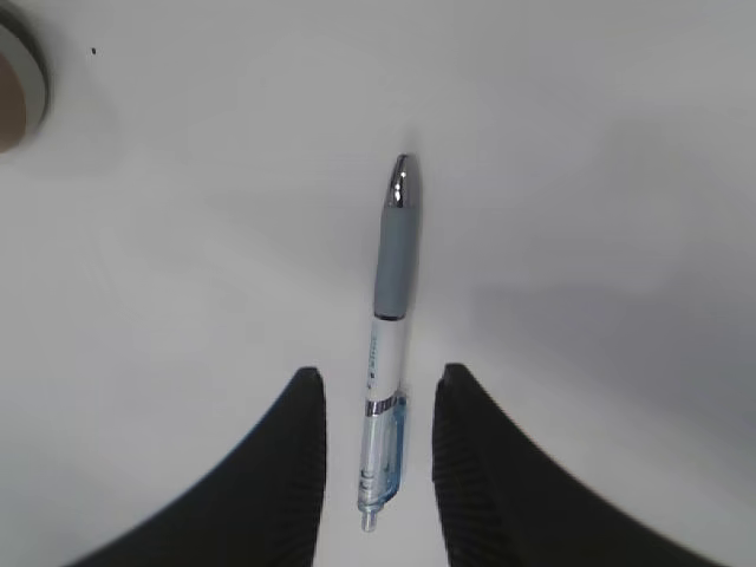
Let's figure out how wide the grey grip is.
About 1.2 centimeters
Along whichever side is longest, how long is the grey grip?
About 3.8 centimeters
I'd like the distance from the camera to the pen.
About 21.4 centimeters
What is the Euclidean distance between the pen at x=382, y=431 and the grey grip at x=397, y=256?
About 6.9 centimeters
